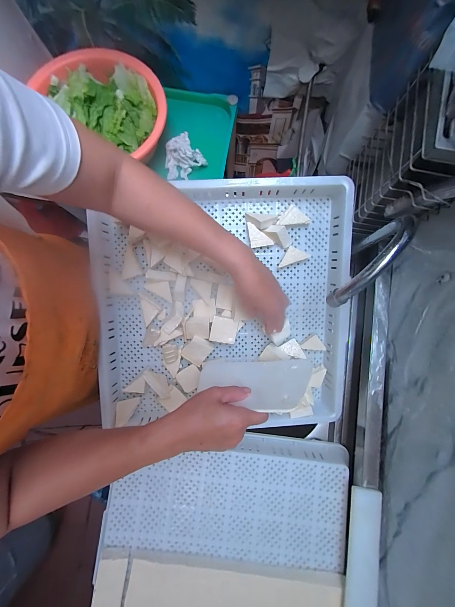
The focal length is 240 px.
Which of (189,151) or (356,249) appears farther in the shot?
(189,151)

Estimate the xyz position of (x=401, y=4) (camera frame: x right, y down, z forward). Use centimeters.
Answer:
(25.7, -44.1, 34.8)

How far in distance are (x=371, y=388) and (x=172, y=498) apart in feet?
1.377

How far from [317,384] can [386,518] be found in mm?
225

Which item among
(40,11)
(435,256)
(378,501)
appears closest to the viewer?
(435,256)

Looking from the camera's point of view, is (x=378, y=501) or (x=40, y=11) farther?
(x=40, y=11)

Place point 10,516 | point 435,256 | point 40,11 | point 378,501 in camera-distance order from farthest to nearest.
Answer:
1. point 40,11
2. point 378,501
3. point 435,256
4. point 10,516

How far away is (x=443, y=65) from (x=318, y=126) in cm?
42.3

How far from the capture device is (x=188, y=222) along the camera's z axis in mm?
316

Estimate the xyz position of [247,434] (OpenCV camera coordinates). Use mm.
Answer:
(41, 269, 486)

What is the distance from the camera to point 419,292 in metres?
0.384

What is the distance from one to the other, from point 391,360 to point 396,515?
0.781ft

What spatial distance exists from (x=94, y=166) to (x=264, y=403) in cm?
34.6

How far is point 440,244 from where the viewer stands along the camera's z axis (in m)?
0.355

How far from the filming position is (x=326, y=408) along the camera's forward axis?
1.620 ft

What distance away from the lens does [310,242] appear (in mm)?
463

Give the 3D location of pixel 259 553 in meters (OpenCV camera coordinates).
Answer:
(0.057, 0.450, 0.426)

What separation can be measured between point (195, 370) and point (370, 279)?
1.122 ft

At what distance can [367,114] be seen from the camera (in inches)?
15.80

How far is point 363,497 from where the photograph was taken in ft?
1.312

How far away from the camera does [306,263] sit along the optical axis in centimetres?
47.2

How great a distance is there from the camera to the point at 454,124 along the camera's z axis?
0.248 meters
